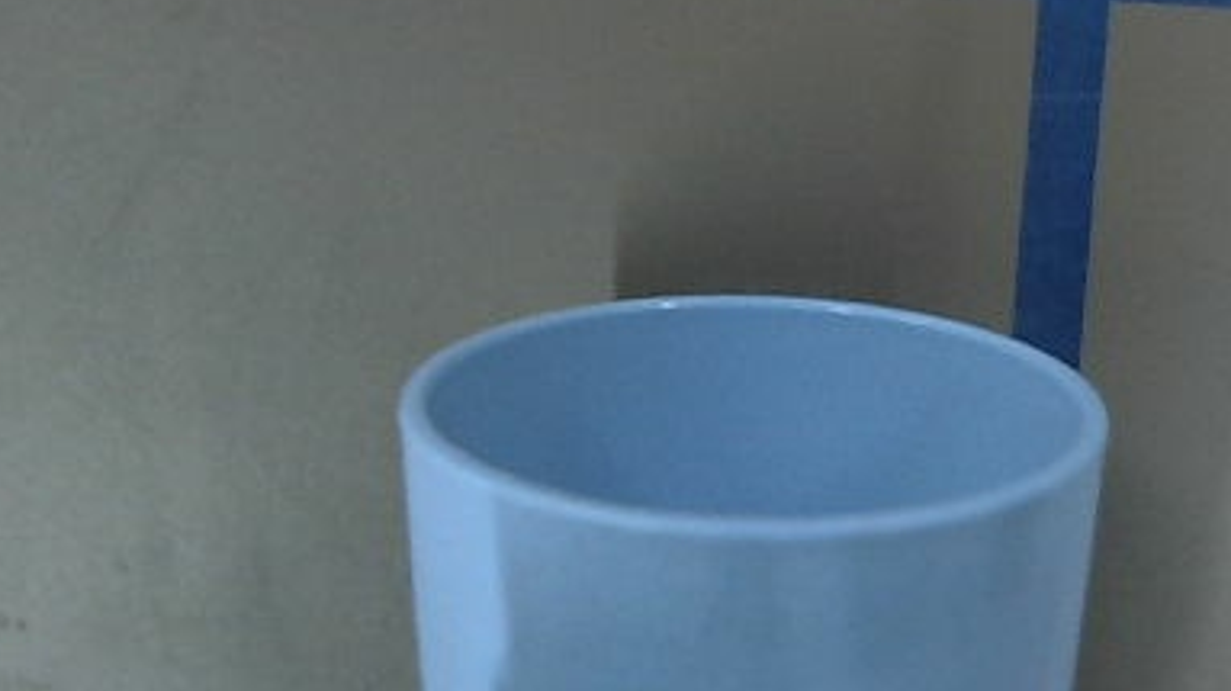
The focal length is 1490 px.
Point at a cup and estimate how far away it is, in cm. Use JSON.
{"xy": [747, 544], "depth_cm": 13.4}
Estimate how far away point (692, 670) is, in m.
0.14
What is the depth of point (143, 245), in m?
0.20
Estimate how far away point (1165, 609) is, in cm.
21.7
